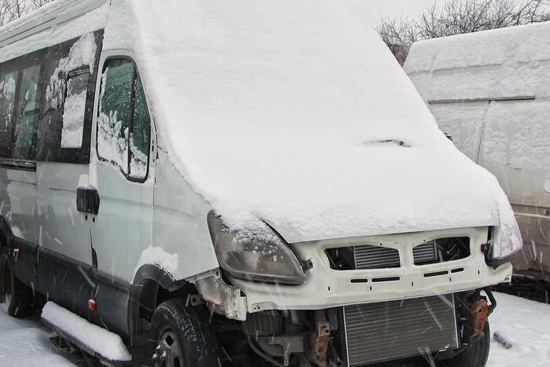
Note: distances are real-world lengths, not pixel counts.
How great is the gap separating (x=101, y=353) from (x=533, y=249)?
4.46 meters

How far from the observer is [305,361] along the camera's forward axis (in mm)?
3929

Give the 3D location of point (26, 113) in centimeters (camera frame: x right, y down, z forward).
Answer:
(-229, -64, 666)

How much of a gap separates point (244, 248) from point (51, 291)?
3092mm

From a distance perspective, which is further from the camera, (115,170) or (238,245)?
(115,170)

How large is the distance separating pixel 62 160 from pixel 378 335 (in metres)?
3.00

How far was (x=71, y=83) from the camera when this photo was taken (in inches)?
223

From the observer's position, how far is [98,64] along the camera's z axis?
516 cm

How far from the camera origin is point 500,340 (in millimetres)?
5570

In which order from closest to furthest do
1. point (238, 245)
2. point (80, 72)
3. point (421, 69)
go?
1. point (238, 245)
2. point (80, 72)
3. point (421, 69)

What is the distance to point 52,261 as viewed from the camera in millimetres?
5956

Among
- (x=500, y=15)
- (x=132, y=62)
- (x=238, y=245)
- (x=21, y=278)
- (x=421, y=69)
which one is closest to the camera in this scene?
(x=238, y=245)

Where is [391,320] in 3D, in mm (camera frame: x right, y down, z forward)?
(637, 748, 3954)

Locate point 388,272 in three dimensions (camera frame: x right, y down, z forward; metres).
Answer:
(0.60, 0.47, 3.80)

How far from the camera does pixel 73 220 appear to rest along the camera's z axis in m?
5.49

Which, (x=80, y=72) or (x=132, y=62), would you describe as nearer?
(x=132, y=62)

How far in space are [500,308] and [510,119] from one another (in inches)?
77.6

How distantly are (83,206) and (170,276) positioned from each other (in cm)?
138

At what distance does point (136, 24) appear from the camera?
182 inches

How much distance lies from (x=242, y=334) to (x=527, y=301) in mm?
4291

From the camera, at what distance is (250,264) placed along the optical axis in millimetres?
3525

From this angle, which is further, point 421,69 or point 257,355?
point 421,69

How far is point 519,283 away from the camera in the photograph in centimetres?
852
